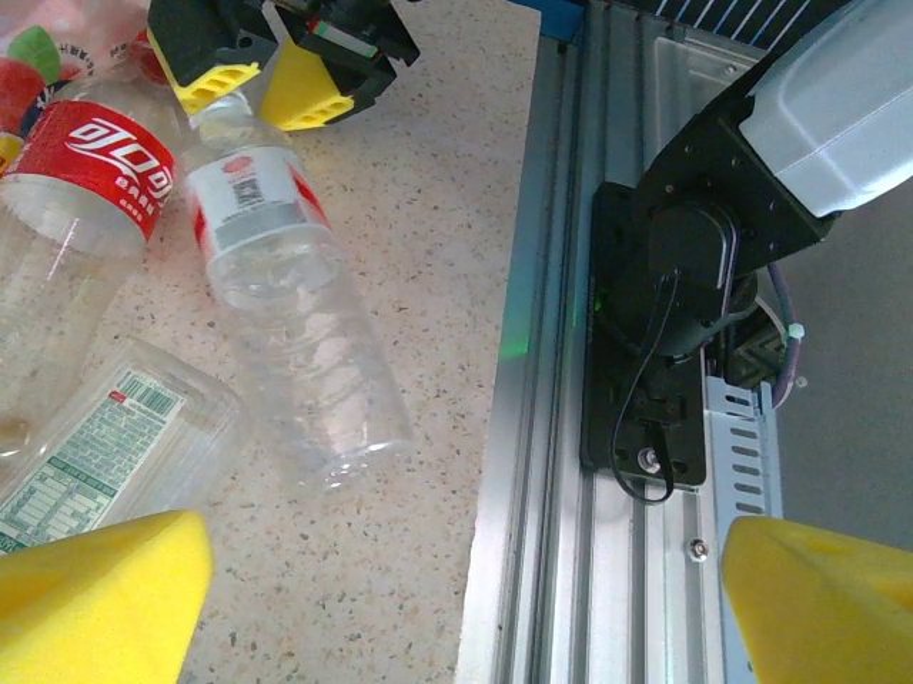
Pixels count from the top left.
If the bottle at (324,392) were nudged slightly rightward in the image, would it get farther sideways from the barcode sticker at (83,473)? -> yes
A crop window is centered on the bottle at (324,392). To re-center it on the barcode sticker at (83,473), which way should it slide, left or right? -> left
